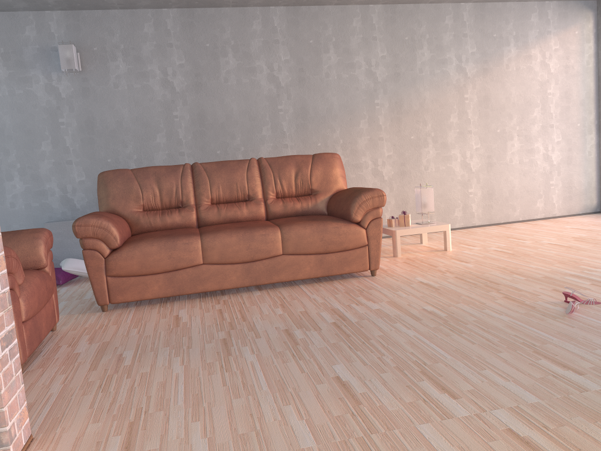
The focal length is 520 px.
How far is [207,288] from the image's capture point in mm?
3608

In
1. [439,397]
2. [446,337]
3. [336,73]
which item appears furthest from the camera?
[336,73]

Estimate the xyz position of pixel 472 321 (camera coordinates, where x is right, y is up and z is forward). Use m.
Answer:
(0.88, -0.49, 2.67)

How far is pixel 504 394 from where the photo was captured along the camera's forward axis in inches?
72.8

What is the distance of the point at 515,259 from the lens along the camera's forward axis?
4.06 m

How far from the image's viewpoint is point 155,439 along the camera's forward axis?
1.74 m

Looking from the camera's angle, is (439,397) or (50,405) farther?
(50,405)

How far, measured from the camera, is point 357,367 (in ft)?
7.24

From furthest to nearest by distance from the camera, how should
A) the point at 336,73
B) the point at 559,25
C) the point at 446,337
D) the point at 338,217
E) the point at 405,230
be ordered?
the point at 559,25
the point at 336,73
the point at 405,230
the point at 338,217
the point at 446,337

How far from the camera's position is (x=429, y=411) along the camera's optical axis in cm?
178

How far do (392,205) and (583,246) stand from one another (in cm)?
195

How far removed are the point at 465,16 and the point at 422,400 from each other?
499cm

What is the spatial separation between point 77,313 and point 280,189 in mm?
1821

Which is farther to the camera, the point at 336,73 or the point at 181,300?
the point at 336,73

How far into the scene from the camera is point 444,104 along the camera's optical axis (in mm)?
5727

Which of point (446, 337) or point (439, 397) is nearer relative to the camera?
point (439, 397)

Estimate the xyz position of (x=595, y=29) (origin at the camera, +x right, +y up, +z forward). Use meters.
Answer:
(3.42, 2.28, 6.04)

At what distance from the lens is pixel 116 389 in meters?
2.18

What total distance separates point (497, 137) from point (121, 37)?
4128 mm

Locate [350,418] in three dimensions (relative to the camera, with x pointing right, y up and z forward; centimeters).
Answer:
(17, -66, 177)

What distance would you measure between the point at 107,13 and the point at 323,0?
2071 mm

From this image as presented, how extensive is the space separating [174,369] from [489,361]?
1372 mm

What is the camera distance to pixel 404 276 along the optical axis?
3.80 metres
